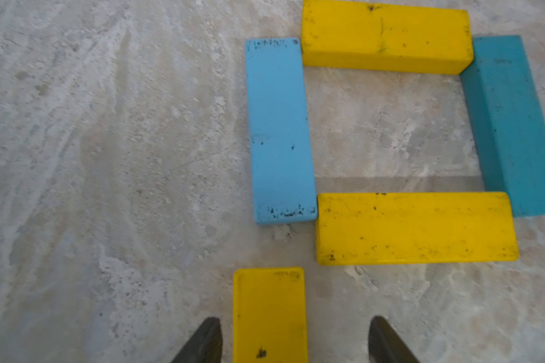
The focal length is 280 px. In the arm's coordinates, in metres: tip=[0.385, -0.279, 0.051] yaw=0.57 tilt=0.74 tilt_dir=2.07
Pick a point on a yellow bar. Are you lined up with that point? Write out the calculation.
Yellow bar: at (269, 357)
Going straight down, the gripper lands at: (293, 315)
Offset right in the image ~ -0.010 m
Offset up in the image ~ -0.014 m
Image right, in the arm's axes = (cos(yaw), sin(yaw)) = (cos(0.57), sin(0.57)) = (0.842, 0.540)
Image up, in the arm's axes = (-sin(yaw), cos(yaw)) = (-0.540, 0.842)
Move = offset right * image right + offset up * image up = -0.010 * (0.842, 0.540) + (-0.014) * (-0.540, 0.842) = (-0.001, -0.017) m
Goal = tip + move = (0.385, -0.279) + (-0.001, -0.017) = (0.384, -0.296) m
Length of the move = sqrt((-0.001)**2 + (-0.017)**2) = 0.017 m
Lined up (within 0.02 m)? 0.017 < 0.02, so yes
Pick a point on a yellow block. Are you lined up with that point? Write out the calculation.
Yellow block: at (358, 35)
Going straight down, the gripper lands at: (293, 315)
Offset right in the image ~ 0.034 m
Offset up in the image ~ 0.125 m
Image right, in the arm's axes = (cos(yaw), sin(yaw)) = (cos(0.57), sin(0.57)) = (0.842, 0.540)
Image up, in the arm's axes = (-sin(yaw), cos(yaw)) = (-0.540, 0.842)
Move = offset right * image right + offset up * image up = 0.034 * (0.842, 0.540) + 0.125 * (-0.540, 0.842) = (-0.039, 0.124) m
Goal = tip + move = (0.385, -0.279) + (-0.039, 0.124) = (0.346, -0.155) m
Length of the move = sqrt((-0.039)**2 + 0.124**2) = 0.130 m
Lined up (within 0.02 m)? 0.130 >= 0.02, so no
